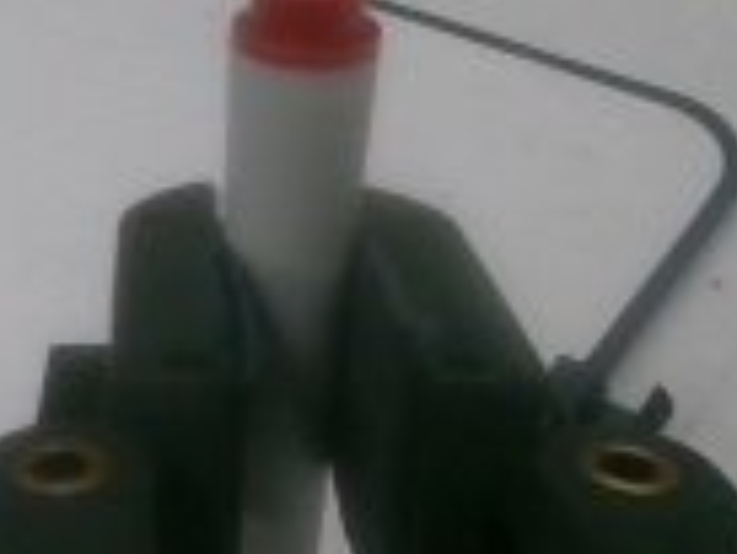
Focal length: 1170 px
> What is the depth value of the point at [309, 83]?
Around 8.4 centimetres.
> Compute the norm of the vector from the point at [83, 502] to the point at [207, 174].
17.0 centimetres
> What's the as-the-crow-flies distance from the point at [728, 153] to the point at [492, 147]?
Around 4.2 centimetres, point to point.
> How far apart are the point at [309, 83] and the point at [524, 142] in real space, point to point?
Looks like 15.0 centimetres.
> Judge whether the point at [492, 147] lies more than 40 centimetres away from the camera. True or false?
false
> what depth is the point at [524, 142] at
It's roughly 23.0 centimetres from the lens.
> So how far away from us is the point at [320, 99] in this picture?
About 8.5 centimetres.
